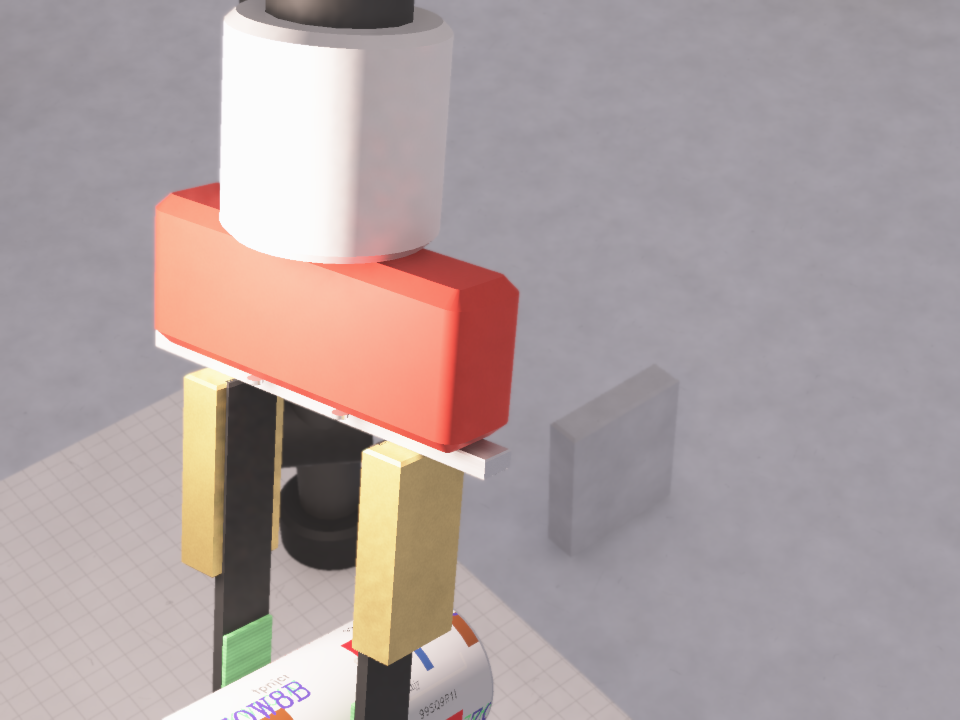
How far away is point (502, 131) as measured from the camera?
3.015 m

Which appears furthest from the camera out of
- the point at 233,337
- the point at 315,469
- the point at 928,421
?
the point at 928,421

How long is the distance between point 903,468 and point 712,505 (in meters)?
0.272

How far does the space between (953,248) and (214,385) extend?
2378mm

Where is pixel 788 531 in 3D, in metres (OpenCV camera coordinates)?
(0.402, 0.223, 2.308)

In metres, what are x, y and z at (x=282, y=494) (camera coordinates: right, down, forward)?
(-0.125, 0.085, 1.118)

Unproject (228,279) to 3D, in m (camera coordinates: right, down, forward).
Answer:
(-0.073, -0.023, 0.513)

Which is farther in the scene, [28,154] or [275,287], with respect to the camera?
[28,154]

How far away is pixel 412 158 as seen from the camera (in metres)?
0.473

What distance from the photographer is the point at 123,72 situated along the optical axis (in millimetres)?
3171

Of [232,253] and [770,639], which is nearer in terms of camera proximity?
[232,253]

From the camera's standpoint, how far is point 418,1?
10.984ft

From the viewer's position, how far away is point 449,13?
10.870 ft

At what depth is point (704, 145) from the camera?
297.6cm

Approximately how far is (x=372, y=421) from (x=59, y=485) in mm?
727

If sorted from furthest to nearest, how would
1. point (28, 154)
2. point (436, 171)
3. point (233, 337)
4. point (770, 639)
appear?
point (28, 154), point (770, 639), point (233, 337), point (436, 171)

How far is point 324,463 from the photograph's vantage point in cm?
106.6

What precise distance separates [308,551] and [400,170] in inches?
25.90

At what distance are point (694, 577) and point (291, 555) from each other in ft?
3.964

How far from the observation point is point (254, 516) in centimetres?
55.7

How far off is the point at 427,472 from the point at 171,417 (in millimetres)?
751

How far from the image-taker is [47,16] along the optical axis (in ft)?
10.900

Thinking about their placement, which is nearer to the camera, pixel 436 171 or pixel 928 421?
pixel 436 171
